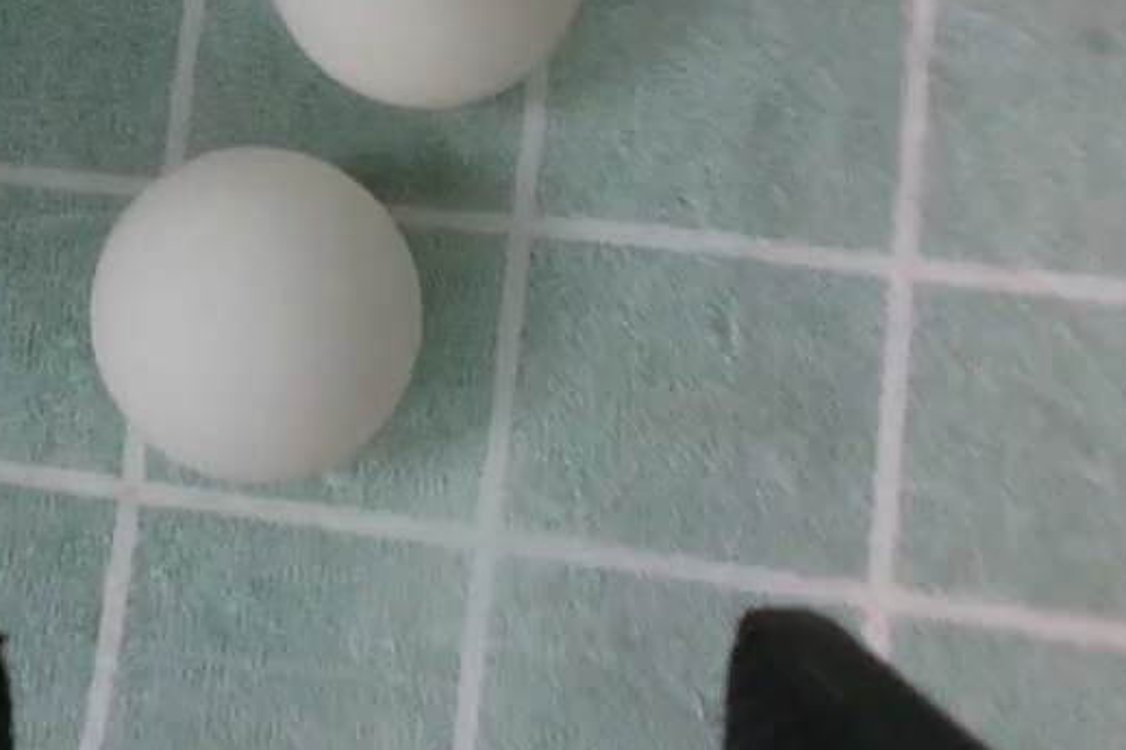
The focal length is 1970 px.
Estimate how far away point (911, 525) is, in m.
0.245
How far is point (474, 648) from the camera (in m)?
0.251
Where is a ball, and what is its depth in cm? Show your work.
Location: (257, 311)
Edge pixels: (256, 148), (256, 481)
Span in pixels = 481 - 148 = 333 px
Real span ≈ 4.0 cm
Depth = focal length × real span / span in pixels = 1970 × 4.0 / 333 = 23.7 cm
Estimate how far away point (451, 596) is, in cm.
25.3
